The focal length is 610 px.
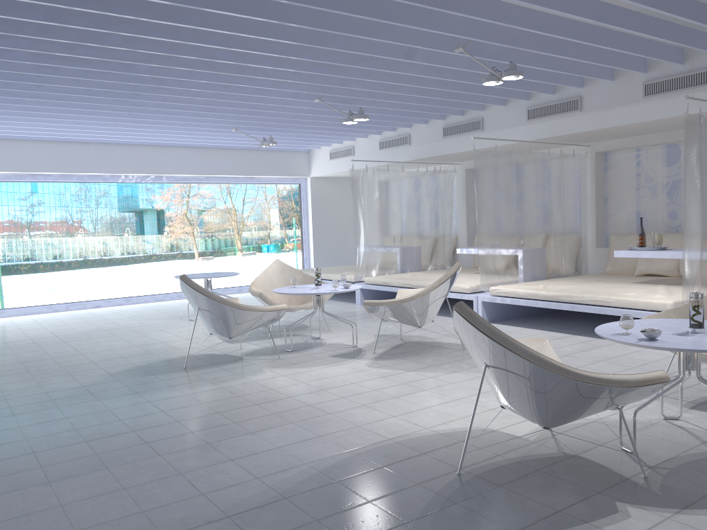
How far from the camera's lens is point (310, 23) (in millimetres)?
4172

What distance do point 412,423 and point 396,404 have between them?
378 mm

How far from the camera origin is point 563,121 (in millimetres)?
6733

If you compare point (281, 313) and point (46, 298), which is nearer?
point (281, 313)

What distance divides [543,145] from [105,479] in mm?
6448

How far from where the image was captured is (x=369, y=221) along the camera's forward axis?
27.8 ft

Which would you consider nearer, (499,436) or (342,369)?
(499,436)

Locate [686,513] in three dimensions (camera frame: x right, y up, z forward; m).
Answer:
(1.22, -0.91, 2.26)

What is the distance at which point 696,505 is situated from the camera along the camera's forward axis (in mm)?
2317

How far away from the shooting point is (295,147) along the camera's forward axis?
10515mm

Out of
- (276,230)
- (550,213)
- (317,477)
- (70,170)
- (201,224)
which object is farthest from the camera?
(276,230)

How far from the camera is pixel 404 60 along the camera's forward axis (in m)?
5.13

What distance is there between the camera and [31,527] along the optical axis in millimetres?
2339

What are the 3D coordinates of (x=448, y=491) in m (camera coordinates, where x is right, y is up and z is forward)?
(0.39, -0.93, 2.52)

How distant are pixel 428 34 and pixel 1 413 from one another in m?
4.02

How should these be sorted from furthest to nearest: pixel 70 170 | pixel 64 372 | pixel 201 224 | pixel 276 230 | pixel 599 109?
pixel 276 230, pixel 201 224, pixel 70 170, pixel 599 109, pixel 64 372

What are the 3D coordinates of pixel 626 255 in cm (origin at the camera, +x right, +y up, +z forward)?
(266, 9, 600)

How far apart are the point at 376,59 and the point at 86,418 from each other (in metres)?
3.67

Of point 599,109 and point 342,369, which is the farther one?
point 599,109

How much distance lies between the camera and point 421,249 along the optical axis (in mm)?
8998

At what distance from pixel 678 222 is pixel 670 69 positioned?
6.42 feet

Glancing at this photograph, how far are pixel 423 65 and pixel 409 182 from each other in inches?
129

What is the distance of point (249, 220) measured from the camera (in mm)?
12418
